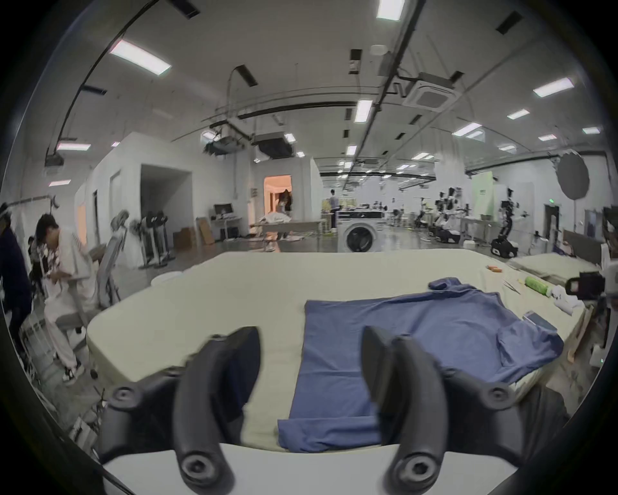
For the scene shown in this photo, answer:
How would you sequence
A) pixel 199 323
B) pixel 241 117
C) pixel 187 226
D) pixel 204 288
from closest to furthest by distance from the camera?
1. pixel 199 323
2. pixel 204 288
3. pixel 241 117
4. pixel 187 226

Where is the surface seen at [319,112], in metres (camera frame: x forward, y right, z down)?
(6.504, 0.443, -5.859)

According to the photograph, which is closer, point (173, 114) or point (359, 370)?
point (359, 370)

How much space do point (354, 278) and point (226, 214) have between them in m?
6.06

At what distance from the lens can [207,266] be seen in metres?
0.97

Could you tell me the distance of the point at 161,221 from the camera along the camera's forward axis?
10.592 feet

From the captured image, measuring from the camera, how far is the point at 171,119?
15.832 ft

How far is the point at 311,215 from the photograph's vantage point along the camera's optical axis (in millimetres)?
7160

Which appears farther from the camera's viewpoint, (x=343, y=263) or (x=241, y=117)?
(x=241, y=117)

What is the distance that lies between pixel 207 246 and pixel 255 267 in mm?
4842

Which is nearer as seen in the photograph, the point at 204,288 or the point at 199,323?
the point at 199,323

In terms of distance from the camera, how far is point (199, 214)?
505.9cm

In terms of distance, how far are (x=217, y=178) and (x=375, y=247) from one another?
19.714ft

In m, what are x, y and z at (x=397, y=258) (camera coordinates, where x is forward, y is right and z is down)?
(1.027, 0.538, 0.067)

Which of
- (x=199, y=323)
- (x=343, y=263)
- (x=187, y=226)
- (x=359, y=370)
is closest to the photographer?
(x=359, y=370)

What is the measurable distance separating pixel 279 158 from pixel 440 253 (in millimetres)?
7154

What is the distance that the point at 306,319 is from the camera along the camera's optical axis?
0.48 meters

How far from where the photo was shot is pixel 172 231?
4.97m

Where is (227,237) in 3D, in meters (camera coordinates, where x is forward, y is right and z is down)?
(5.793, -2.801, -0.369)

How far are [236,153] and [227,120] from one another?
2.60 m

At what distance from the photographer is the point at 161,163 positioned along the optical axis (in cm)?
335.1

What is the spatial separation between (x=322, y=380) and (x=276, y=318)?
24.7 cm

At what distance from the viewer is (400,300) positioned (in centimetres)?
51.6
